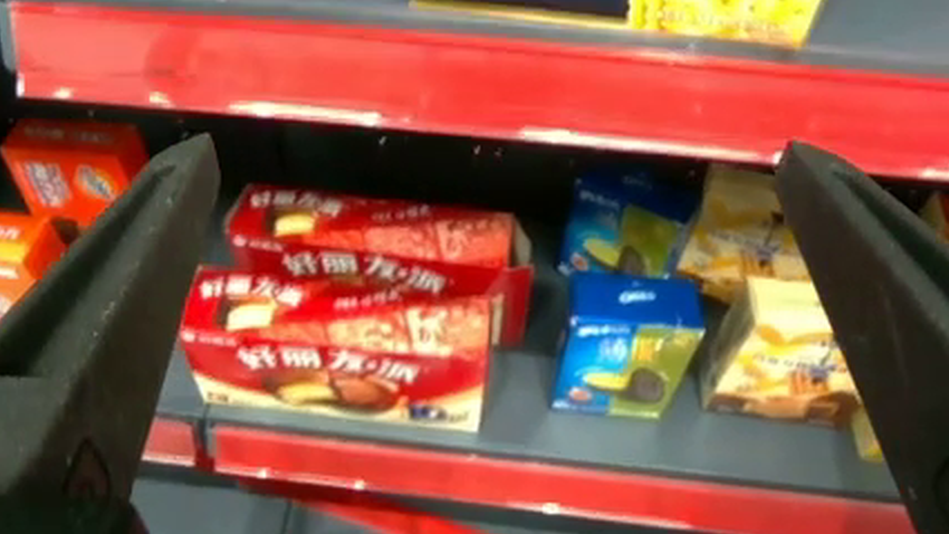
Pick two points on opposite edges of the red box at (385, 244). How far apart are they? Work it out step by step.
True size ≈ 24.6 cm
Opposite edges: (240, 200), (530, 288)
Size in the image = √((530 - 240)² + (288 - 200)²) = 303 px
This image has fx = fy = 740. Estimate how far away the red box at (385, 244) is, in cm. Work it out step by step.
Depth = focal length × true size / size in the image = 740 × 24.6 / 303 = 60.1 cm
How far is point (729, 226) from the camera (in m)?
0.560
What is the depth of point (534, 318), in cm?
64.4
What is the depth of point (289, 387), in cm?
55.4
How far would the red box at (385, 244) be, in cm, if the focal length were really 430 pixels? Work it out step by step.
Depth = focal length × true size / size in the image = 430 × 24.6 / 303 = 34.9 cm
